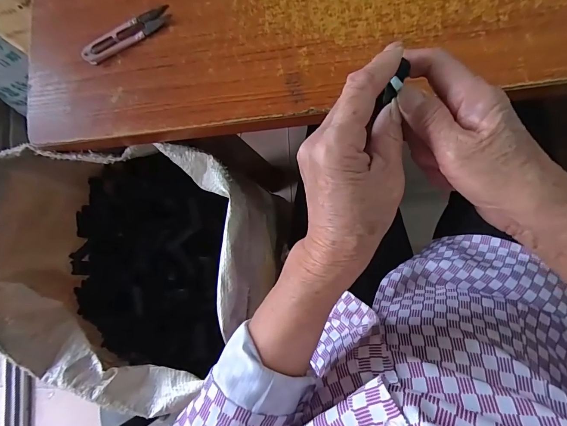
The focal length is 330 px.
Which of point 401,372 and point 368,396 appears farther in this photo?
point 401,372

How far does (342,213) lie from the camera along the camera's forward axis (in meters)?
0.20

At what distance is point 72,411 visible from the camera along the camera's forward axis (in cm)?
107.7

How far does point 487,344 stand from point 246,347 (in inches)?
7.49

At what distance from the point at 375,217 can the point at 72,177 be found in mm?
472

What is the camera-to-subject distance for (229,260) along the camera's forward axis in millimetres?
358

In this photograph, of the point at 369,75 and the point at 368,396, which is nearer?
the point at 369,75

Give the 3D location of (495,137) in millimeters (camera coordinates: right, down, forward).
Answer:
(120, -42, 179)

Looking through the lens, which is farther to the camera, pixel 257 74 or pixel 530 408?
pixel 257 74

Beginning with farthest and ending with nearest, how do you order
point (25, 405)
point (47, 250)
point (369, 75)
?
1. point (25, 405)
2. point (47, 250)
3. point (369, 75)

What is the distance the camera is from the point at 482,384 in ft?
0.72

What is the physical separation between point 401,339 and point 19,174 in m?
0.48

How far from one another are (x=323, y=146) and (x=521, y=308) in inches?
10.09

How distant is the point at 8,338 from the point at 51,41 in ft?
1.11

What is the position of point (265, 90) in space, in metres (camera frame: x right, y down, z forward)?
(-0.017, -0.122, 0.336)

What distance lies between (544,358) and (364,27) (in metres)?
0.34

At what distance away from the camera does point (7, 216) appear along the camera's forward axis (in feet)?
1.42

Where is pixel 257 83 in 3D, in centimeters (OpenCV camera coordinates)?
(-2.4, -12.9, 33.7)

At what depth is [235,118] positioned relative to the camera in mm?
338

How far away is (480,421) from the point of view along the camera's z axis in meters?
0.18

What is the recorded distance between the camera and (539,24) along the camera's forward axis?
28.2cm

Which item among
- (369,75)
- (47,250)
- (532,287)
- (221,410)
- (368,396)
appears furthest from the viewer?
(47,250)

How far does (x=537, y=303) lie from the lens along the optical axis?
0.32 metres
